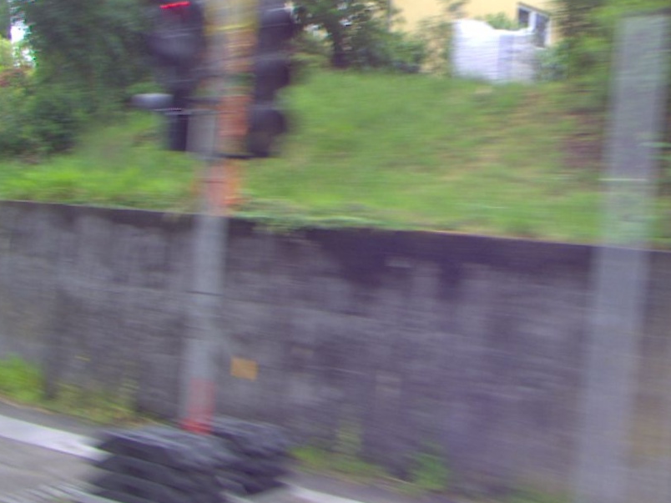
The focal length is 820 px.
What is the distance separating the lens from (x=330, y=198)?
813 cm

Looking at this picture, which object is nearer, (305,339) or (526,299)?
(526,299)

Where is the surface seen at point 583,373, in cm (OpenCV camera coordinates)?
(178, 84, 571)

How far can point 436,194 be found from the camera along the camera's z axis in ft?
25.6

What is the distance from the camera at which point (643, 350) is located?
5.51m

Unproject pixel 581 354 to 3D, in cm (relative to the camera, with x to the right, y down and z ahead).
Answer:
(178, 71, 576)

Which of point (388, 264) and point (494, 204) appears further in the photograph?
point (494, 204)

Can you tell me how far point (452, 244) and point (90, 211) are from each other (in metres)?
3.95

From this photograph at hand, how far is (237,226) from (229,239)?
13cm

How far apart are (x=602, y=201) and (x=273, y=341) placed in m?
3.06

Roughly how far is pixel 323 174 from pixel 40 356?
3301mm

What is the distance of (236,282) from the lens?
754 cm

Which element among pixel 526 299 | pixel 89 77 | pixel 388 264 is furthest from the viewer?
pixel 89 77

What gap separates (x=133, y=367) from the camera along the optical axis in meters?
8.08

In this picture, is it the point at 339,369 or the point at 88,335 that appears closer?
the point at 339,369

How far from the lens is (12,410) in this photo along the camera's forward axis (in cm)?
824

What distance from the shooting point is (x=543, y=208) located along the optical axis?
660 centimetres

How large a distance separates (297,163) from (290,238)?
2.03 meters

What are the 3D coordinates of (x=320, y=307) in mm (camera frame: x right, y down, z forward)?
(-109, 454, 7021)

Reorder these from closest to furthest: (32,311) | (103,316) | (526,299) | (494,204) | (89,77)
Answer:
(526,299), (494,204), (103,316), (32,311), (89,77)

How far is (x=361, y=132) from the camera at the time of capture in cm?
992

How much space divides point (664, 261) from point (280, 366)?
3.31 metres

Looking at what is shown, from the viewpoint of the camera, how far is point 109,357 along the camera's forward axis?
8.30 metres
